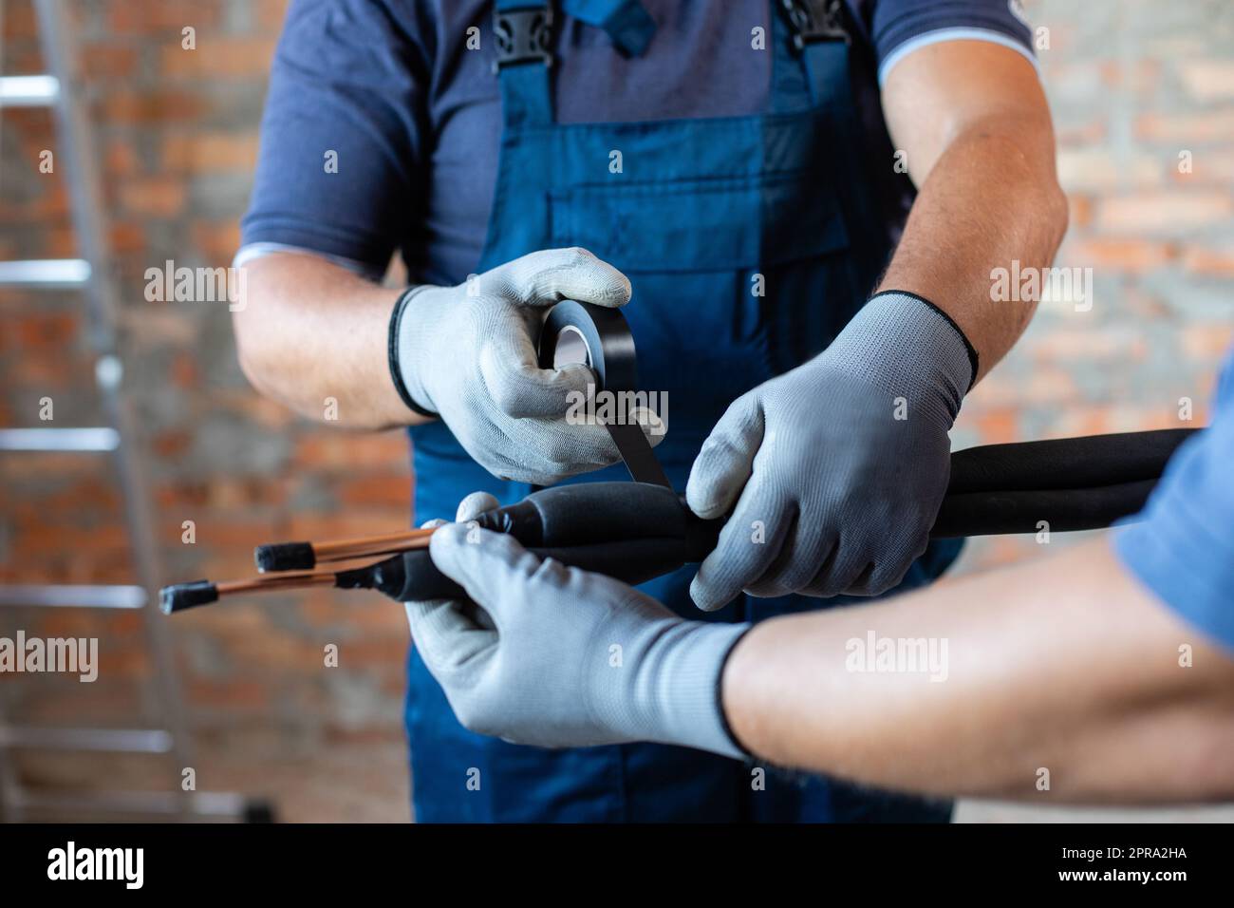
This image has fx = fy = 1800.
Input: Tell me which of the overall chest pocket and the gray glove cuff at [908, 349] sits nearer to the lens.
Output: the gray glove cuff
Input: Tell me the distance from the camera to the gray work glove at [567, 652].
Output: 89.2 cm
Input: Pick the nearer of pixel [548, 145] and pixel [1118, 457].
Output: pixel [1118, 457]
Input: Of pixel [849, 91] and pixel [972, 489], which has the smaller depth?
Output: pixel [972, 489]
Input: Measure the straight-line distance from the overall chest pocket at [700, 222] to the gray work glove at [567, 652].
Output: 43.1 cm
